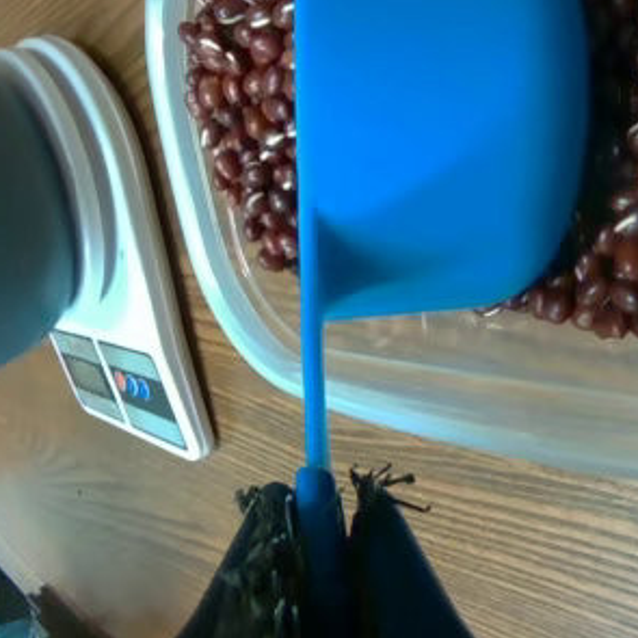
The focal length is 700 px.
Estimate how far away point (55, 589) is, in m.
0.706
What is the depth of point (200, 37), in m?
0.159
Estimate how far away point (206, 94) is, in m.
0.163
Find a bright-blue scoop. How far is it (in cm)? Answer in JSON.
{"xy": [442, 40], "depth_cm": 10.7}
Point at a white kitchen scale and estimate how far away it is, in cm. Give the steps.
Position in the image: (120, 334)
Endpoints: (45, 37), (145, 440)
Size in the image = sqrt((145 - 45)**2 + (440 - 37)**2) = 415 px
Real size ~ 21.7 cm
Depth = focal length * real size / size in the image = 700 * 21.7 / 415 = 36.6 cm
